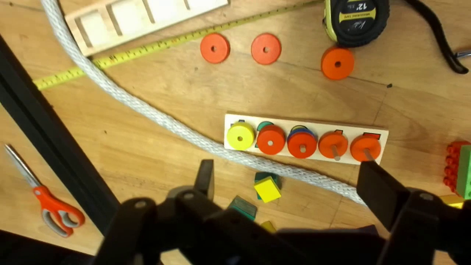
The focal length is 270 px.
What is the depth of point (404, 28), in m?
0.303
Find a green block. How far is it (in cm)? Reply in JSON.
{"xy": [259, 178], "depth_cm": 39.7}
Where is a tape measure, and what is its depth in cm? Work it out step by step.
Position in the image: (357, 22)
Edge pixels: (325, 23), (386, 23)
Size in the image = 386 - 325 = 61 px
Actual size ≈ 6.0 cm
Distance from the camera = focal length · actual size / size in the image = 270 · 6.0 / 61 = 26.6 cm
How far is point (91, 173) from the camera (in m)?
0.466
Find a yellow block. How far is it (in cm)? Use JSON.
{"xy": [268, 189], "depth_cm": 38.4}
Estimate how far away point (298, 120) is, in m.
0.362
